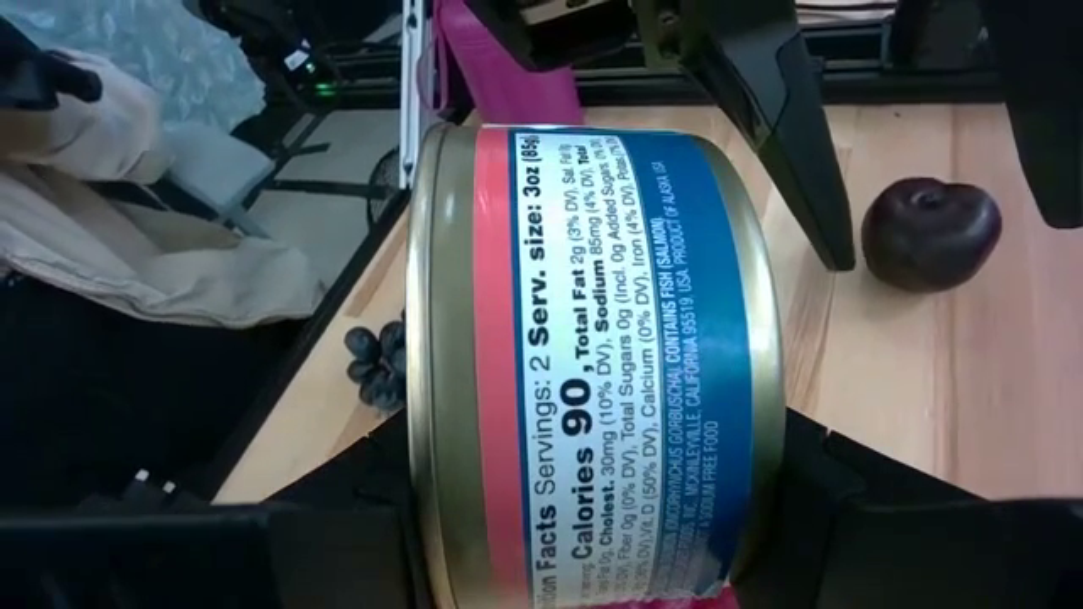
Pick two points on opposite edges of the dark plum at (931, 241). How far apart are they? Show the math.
True span ≈ 5.5 cm
Opposite edges: (931, 178), (931, 291)
Span in the image = 291 - 178 = 113 px
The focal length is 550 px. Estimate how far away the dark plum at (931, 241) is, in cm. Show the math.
Distance from the camera = focal length × true span / span in the image = 550 × 5.5 / 113 = 26.8 cm
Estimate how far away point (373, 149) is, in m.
2.124
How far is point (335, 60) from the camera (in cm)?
60.4
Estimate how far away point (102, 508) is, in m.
0.284
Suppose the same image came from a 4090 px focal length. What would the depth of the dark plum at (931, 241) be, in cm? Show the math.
Distance from the camera = focal length × true span / span in the image = 4090 × 5.5 / 113 = 199.1 cm
